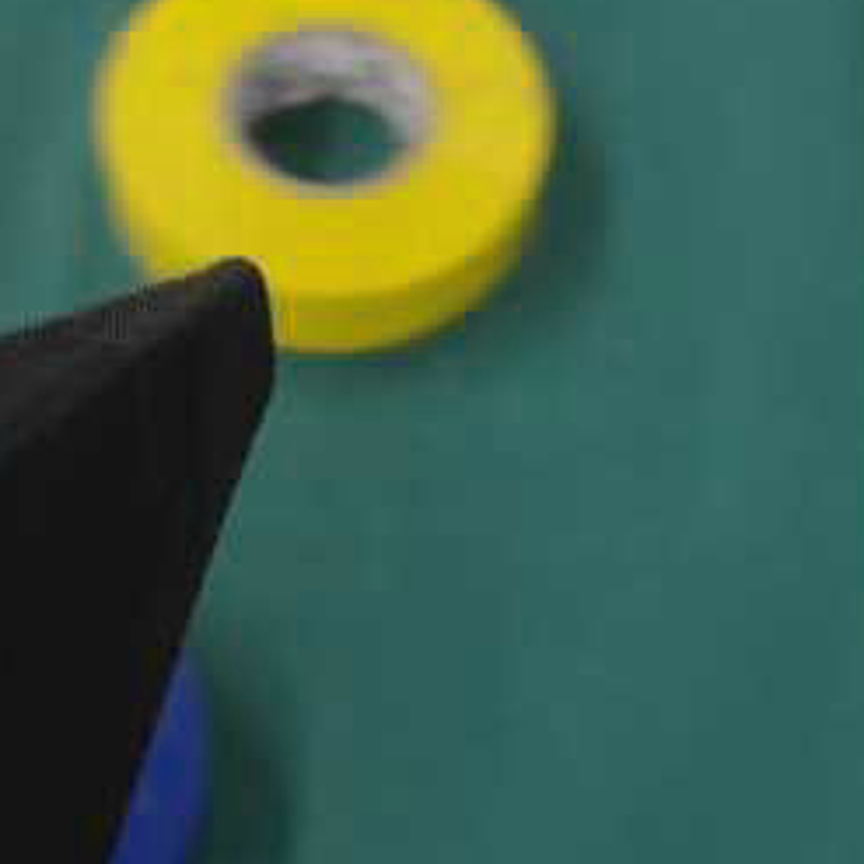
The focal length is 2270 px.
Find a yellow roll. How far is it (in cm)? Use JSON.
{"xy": [274, 26], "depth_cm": 38.9}
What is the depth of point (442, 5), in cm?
39.7
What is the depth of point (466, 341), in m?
0.383
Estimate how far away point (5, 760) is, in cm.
12.3
